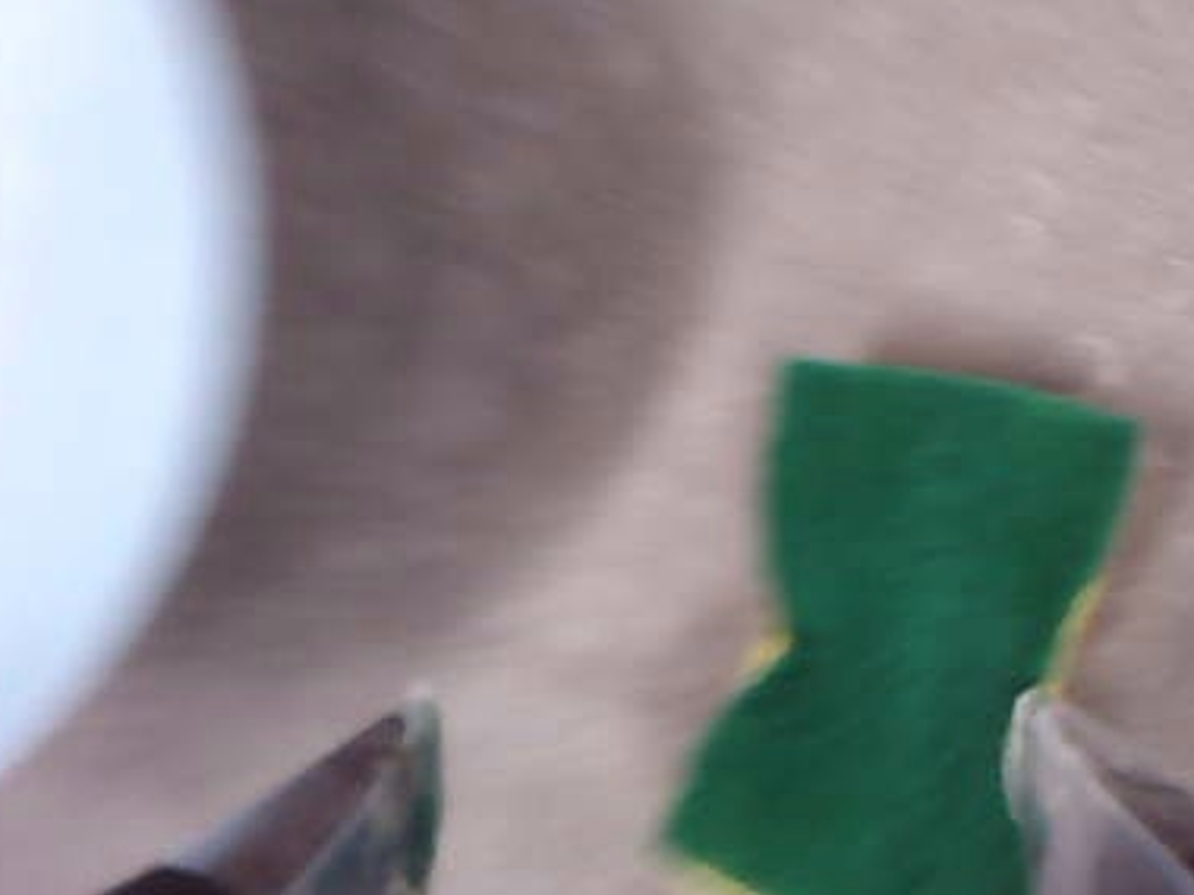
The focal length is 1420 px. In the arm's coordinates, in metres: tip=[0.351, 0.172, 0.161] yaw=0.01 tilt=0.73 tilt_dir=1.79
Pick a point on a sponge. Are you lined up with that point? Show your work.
Sponge: at (915, 657)
Where the gripper would land, going straight down: (852, 837)
Offset right in the picture ≈ 0.011 m
Offset up in the picture ≈ 0.031 m
Picture right, in the arm's axes = (cos(yaw), sin(yaw)) = (cos(0.01), sin(0.01)) = (1.000, 0.010)
Picture up, in the arm's axes = (-sin(yaw), cos(yaw)) = (-0.010, 1.000)
Move = offset right * picture right + offset up * picture up = 0.011 * (1.000, 0.010) + 0.031 * (-0.010, 1.000) = (0.011, 0.031) m
Target = tip + move = (0.351, 0.172) + (0.011, 0.031) = (0.362, 0.203) m
Length of the move = sqrt(0.011^2 + 0.031^2) = 0.033 m
Lined up (within 0.02 m)? 0.033 >= 0.02, so no
